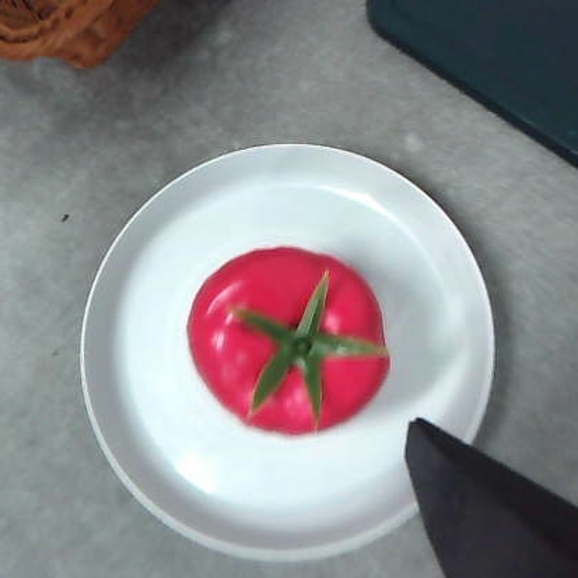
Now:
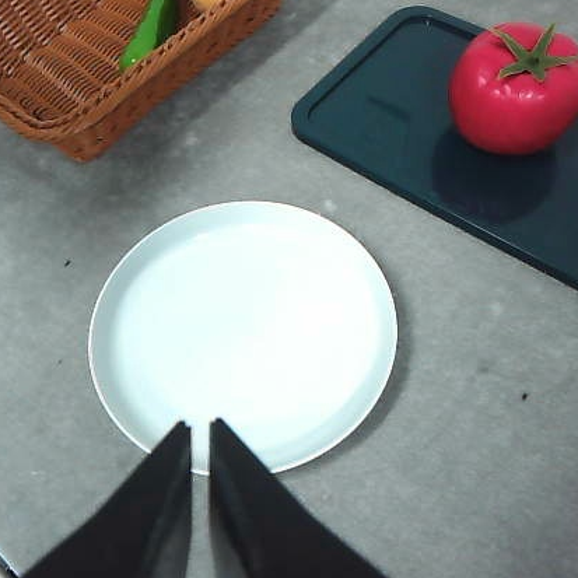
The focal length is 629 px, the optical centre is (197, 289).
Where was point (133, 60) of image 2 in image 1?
out of view
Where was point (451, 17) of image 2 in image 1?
out of view
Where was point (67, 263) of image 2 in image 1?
[65, 218]
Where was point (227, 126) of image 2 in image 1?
[276, 12]
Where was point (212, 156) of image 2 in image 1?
[252, 60]
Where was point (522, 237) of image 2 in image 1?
out of view
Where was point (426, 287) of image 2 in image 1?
[544, 282]
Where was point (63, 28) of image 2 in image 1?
out of view
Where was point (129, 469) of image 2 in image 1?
[129, 506]
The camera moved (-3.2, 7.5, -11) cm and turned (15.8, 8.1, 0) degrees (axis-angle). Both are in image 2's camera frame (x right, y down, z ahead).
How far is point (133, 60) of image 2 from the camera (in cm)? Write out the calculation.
Same point in image 1: out of view, so can't triangulate
Depth ≈ 49.4 cm
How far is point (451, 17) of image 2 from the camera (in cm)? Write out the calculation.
Same point in image 1: out of view, so can't triangulate
Depth ≈ 49.9 cm
